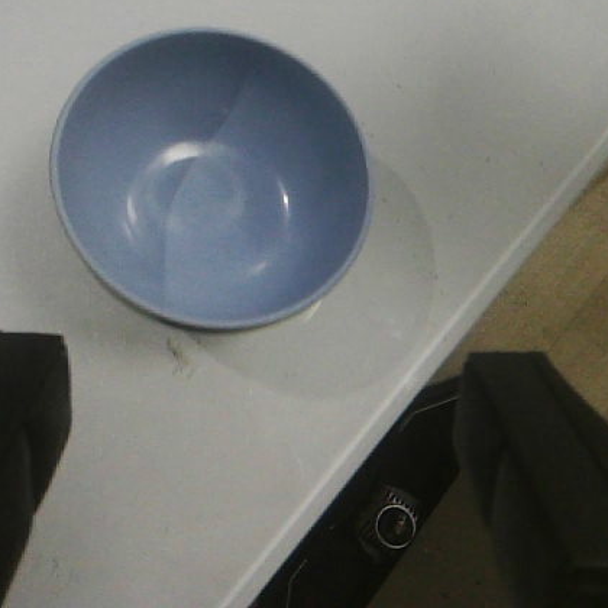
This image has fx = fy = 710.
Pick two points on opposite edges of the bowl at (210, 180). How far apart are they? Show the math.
True span ≈ 13.4 cm
Edge pixels: (51, 179), (368, 179)
Span in the image = 368 - 51 = 317 px
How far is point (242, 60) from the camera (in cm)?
33.0
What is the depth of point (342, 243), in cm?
30.7
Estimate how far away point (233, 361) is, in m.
0.346
